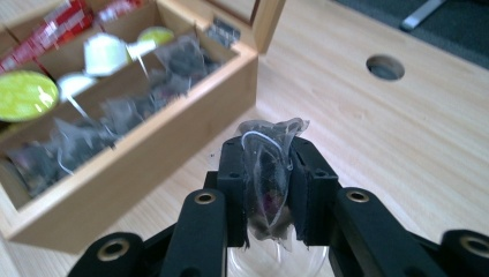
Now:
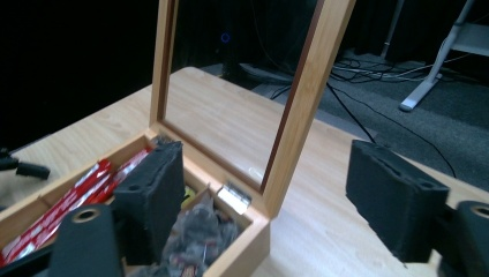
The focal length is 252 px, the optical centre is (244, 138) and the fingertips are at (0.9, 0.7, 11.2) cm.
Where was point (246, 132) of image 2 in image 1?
out of view
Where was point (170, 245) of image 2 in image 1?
[154, 80]
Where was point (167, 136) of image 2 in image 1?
out of view
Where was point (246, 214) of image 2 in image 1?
[233, 48]
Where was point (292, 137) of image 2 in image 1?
out of view
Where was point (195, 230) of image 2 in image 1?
[180, 59]
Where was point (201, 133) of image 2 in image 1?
out of view
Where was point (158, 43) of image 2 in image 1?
out of view
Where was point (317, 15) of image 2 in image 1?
out of view
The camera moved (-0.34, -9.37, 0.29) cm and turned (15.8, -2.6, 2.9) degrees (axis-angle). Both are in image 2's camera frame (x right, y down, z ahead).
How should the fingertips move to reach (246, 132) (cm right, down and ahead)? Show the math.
Match in image 1: out of view, so can't triangulate
Depth ≈ 29.5 cm
Right of the camera = (x − centre x) × depth / focal length = (246 − 244) × 29.5 / 252 = 0.2 cm
Down from the camera = (y − centre y) × depth / focal length = (132 − 138) × 29.5 / 252 = -0.7 cm
Offset = (right, down, depth) − fingertips = (0.2, -0.7, 29.5) − (0.9, 0.7, 11.2) = (-0.7, -1.4, 18.3) cm
Is that point where the fingertips would close? no
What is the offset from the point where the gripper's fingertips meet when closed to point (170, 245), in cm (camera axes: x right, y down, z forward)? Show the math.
Match in image 1: (154, 80)
Lens distortion: small
Corrected for the turn = (154, 80) rotated by (-15.8, 2.6, -2.9) degrees = (168, 155)
Disparity in y = 155 − 245 = -90 px
Pixels from centre = 155 − 138 = 17 px
Depth = (focal length × move down − pixels from centre × move ahead) / disparity = (252 × (-9.37) − 17 × 0.29) / (-90) = (-2361.24 − 4.93) / (-90) = -2366.17 / (-90) = 26.3 cm
Right of the camera = (x − centre x) × depth / focal length = (170 − 244) × 26.3 / 252 = -7.7 cm
Down from the camera = (y − centre y) × depth / focal length = (245 − 138) × 26.3 / 252 = 11.2 cm
Offset = (right, down, depth) − fingertips = (-7.7, 11.2, 26.3) − (0.9, 0.7, 11.2) = (-8.6, 10.5, 15.1) cm
Is that point where the fingertips would close? no
